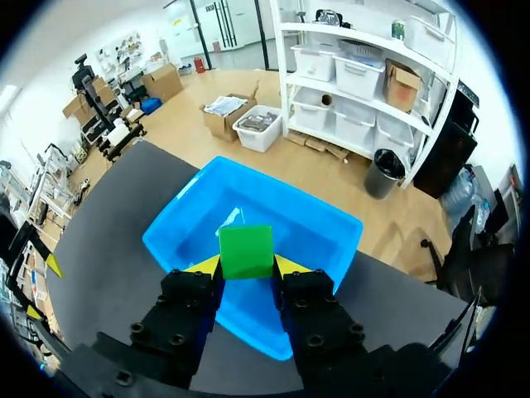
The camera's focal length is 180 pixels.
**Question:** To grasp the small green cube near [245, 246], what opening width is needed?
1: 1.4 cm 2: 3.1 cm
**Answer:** 2: 3.1 cm

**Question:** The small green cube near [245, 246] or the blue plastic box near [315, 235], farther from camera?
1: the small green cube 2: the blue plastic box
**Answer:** 2: the blue plastic box

